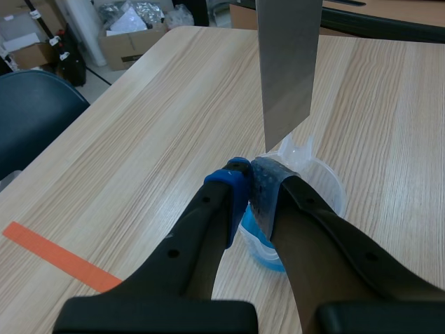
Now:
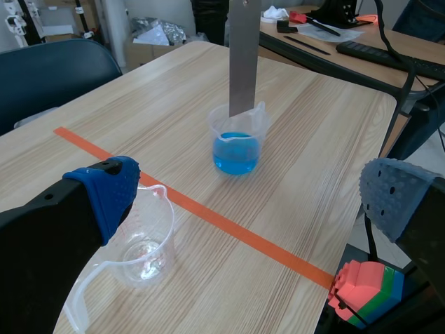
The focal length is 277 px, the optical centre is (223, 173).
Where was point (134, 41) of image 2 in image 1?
[108, 33]
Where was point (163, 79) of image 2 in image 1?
[144, 101]
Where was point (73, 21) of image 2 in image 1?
[35, 27]
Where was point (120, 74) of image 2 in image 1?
[86, 103]
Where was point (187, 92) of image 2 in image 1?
[181, 115]
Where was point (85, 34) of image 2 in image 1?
[51, 41]
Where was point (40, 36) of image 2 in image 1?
[3, 56]
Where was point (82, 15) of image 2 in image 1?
[40, 20]
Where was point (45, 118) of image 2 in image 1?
out of view
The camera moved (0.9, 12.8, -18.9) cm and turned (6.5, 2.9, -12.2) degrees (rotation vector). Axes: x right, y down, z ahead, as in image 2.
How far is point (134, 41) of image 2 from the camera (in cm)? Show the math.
Match in image 1: (108, 33)
Lens distortion: small
Without the rotation = (108, 33) rotated by (-6.5, -2.9, 12.2) degrees = (126, 47)
Shift in x = 126 - 134 = -8 px, too small to triangulate
Estimated depth ≈ 194.4 cm
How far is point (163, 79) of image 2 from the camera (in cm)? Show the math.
Match in image 1: (144, 101)
Lens distortion: small
Without the rotation = (144, 101) rotated by (-6.5, -2.9, 12.2) degrees = (145, 117)
Shift in y = 117 - 79 = 38 px
Pixels from centre = 117 - 173 = -56 px
Depth = (focal length · move down - pixels from centre · move ahead) / shift = (277 · 12.8 - (-56) · (-18.9)) / 38 = (3545.6 - 1058.4) / 38 = 2487.2 / 38 = 65.5 cm
